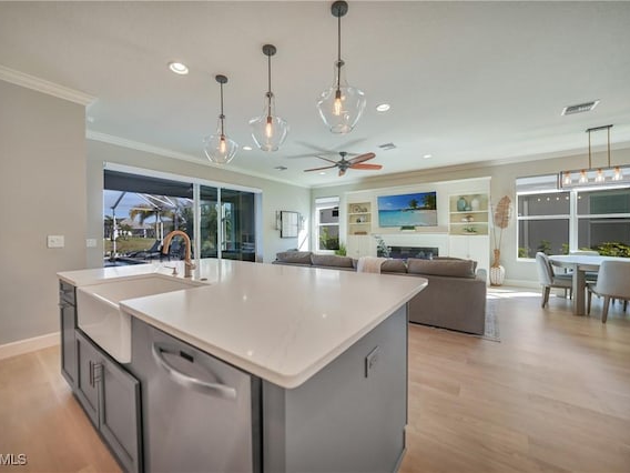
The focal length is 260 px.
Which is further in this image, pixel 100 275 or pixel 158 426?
pixel 100 275

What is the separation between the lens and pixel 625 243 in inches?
198

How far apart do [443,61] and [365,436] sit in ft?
9.45

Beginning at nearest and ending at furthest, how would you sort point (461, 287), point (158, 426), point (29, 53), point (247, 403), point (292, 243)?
point (247, 403)
point (158, 426)
point (29, 53)
point (461, 287)
point (292, 243)

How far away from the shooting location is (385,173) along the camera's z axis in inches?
279

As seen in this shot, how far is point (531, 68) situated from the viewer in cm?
255

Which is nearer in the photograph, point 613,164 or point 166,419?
point 166,419

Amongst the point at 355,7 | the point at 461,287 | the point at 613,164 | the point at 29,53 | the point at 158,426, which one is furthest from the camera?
the point at 613,164

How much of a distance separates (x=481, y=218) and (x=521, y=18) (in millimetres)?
5012

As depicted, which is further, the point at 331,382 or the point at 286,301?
the point at 286,301

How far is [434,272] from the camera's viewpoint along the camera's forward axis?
3.46m

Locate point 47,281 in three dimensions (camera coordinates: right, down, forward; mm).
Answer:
(-2818, 473, 2668)

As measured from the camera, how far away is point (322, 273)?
76.2 inches

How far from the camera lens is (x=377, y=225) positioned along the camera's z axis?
7.49m

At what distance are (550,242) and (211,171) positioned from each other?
7.26m

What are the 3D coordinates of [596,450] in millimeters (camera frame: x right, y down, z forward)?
(1576, 1202, 1556)

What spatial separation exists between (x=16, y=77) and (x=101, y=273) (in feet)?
7.50

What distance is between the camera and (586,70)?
2.61m

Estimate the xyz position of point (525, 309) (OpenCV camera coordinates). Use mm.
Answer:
(3204, 1114, 4192)

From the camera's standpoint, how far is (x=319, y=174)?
691 centimetres

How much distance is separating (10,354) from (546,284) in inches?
267

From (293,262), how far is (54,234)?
2916mm

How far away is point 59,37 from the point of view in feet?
6.56
